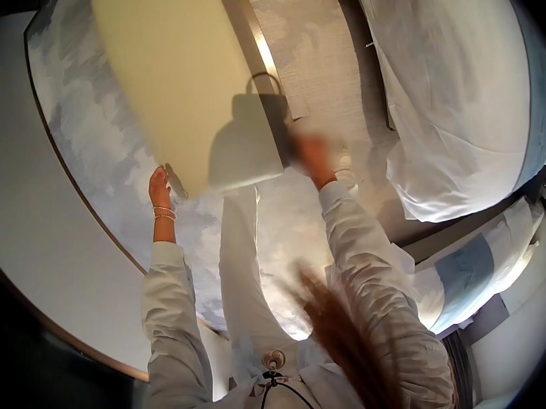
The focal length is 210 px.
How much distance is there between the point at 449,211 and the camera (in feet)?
1.435

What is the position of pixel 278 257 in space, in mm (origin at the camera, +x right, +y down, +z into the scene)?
(38, 324, 1259)

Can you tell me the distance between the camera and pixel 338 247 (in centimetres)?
33.1

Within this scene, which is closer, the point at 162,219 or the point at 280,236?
the point at 162,219

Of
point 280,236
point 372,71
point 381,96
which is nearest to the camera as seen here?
point 372,71

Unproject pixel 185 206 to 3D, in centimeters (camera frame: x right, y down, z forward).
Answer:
(-43.7, 1.0, 98.1)

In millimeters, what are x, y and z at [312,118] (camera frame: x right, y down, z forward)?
(165, -348, 794)

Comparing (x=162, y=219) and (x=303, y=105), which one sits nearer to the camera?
(x=162, y=219)

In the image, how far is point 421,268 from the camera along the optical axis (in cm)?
82.4

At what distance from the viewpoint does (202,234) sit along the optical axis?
1111mm

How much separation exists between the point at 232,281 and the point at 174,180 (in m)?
0.316

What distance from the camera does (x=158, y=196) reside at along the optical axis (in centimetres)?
40.0

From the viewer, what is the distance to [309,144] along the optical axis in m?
0.444

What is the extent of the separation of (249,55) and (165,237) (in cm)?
43.1

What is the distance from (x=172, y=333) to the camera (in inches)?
10.45

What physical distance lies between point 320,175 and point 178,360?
43.6 cm

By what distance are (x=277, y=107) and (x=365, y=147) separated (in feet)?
1.920

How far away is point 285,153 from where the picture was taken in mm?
527

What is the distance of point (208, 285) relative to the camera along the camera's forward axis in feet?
4.501

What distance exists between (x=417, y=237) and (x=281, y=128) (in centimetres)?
99.4

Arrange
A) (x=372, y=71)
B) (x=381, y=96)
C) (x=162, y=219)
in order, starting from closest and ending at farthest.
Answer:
(x=162, y=219), (x=372, y=71), (x=381, y=96)

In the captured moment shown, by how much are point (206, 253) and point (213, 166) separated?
2.741ft

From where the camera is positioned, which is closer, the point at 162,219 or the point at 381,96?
the point at 162,219
